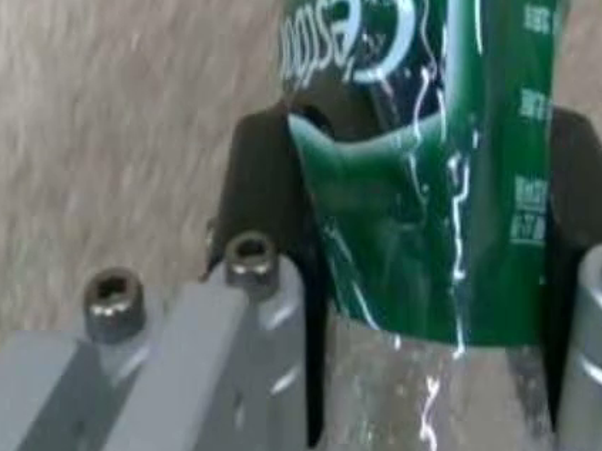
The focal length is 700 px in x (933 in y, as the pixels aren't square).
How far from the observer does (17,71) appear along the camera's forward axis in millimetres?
157

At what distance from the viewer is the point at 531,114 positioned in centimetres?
9.8

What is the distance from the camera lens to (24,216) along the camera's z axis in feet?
0.50

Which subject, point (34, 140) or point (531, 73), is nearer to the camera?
point (531, 73)

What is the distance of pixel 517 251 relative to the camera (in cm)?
9.9

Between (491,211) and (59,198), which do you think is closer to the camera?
(491,211)

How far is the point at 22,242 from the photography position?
6.01 inches

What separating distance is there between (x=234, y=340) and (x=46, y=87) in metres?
0.10

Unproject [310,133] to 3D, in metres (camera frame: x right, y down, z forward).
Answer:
(0.002, -0.011, 0.106)

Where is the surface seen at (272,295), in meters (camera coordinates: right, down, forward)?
(-0.004, 0.007, 0.093)

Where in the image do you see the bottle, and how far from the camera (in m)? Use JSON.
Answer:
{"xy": [427, 16], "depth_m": 0.095}

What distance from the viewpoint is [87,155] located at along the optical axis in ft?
0.51

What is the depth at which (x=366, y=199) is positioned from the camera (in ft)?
0.33

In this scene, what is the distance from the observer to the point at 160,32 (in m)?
0.16

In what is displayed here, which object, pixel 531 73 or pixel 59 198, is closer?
pixel 531 73

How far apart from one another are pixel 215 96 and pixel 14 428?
92 mm

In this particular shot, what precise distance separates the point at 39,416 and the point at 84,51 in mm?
96
